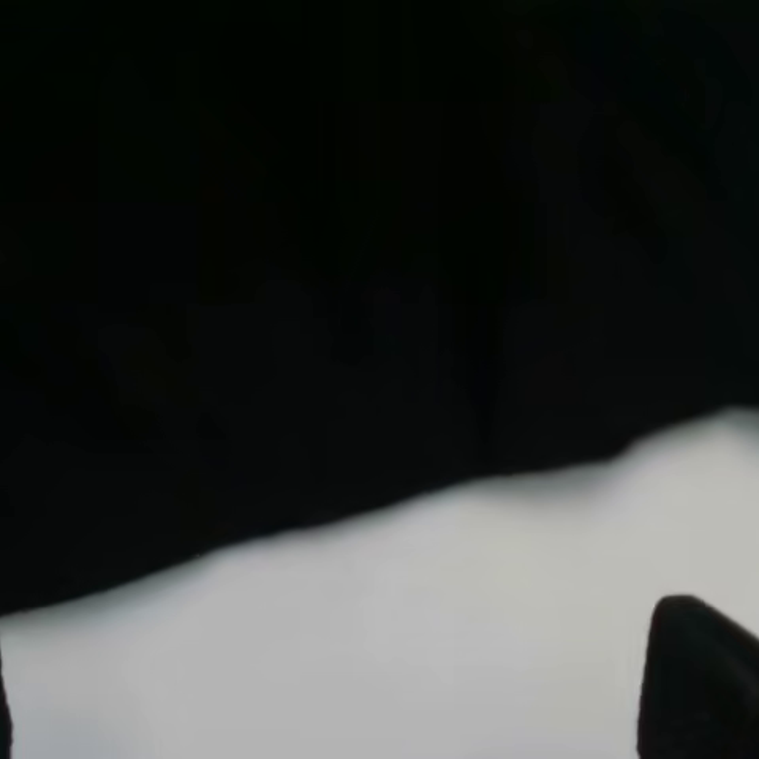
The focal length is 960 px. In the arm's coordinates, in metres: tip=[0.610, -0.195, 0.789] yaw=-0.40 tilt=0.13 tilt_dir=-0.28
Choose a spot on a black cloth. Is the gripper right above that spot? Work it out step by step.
Black cloth: pixel (168, 283)
Where the gripper would land: (262, 419)
Error right in the image ≈ -0.016 m
Error up in the image ≈ 0.026 m
Image right, in the arm's axes = (cos(yaw), sin(yaw)) = (cos(-0.40), sin(-0.40)) = (0.921, -0.389)
Image up, in the arm's axes = (-sin(yaw), cos(yaw)) = (0.389, 0.921)
Move = error right * image right + error up * image up = -0.016 * (0.921, -0.389) + 0.026 * (0.389, 0.921) = (-0.005, 0.030) m
New position = tip + move = (0.610, -0.195) + (-0.005, 0.030) = (0.605, -0.165) m
Distance to move = sqrt((-0.005)^2 + 0.030^2) = 0.030 m
Lined up (within 0.02 m)? 0.030 >= 0.02, so no
